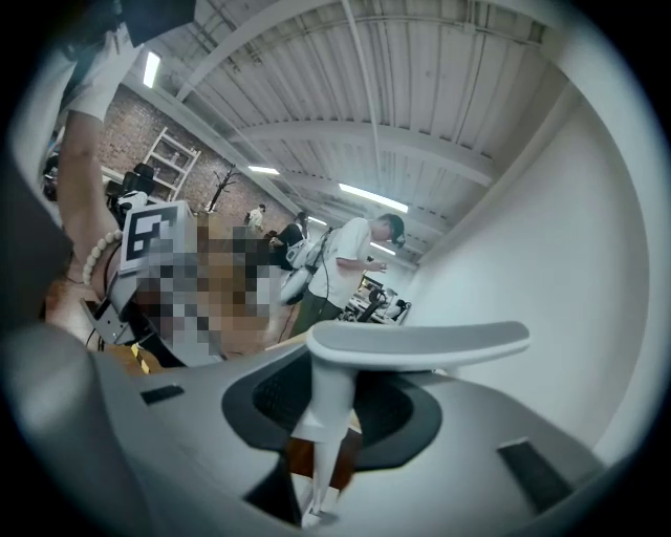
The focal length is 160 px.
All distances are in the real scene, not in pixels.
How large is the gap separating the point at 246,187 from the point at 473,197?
6226mm

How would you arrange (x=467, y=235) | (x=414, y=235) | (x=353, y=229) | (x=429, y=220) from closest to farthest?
(x=353, y=229)
(x=467, y=235)
(x=429, y=220)
(x=414, y=235)

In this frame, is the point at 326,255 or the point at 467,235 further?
the point at 467,235

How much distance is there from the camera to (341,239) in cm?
107.6

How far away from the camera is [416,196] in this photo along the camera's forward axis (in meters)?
2.728

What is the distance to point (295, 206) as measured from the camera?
18.187 ft

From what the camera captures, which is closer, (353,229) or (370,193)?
(353,229)

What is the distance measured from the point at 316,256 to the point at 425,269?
3.675 m

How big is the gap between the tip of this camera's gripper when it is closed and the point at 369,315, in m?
1.732

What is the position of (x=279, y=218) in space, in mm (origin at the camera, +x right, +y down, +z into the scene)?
(-2118, -1775, 5821)

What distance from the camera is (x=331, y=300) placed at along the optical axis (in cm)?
110.2

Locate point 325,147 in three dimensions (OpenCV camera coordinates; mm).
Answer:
(-159, -2242, 2614)

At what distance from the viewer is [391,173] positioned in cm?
248.6

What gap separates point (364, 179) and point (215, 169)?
14.019 feet

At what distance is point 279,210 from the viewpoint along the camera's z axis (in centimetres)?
574.2

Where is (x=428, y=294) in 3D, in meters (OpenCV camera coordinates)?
(1.713, 0.544, 2.584)

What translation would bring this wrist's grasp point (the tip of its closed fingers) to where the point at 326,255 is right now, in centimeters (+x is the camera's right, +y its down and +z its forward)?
(-4.8, -12.0, 107.4)

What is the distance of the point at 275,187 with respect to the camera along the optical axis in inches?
203.88

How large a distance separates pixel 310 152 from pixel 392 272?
406.2 cm

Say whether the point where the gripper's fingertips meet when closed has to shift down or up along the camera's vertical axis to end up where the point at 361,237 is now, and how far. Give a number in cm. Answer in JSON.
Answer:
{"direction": "up", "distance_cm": 23.7}

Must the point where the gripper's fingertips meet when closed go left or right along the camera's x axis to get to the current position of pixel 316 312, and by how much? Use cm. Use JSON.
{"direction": "left", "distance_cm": 11.7}

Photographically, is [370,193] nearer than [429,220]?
Yes

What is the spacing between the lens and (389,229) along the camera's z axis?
46.41 inches

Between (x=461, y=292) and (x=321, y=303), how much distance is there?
1.468 meters

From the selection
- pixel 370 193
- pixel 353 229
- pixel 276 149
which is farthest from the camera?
pixel 276 149

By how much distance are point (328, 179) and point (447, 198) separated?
2861 mm

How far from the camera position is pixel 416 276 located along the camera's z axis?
14.681 ft
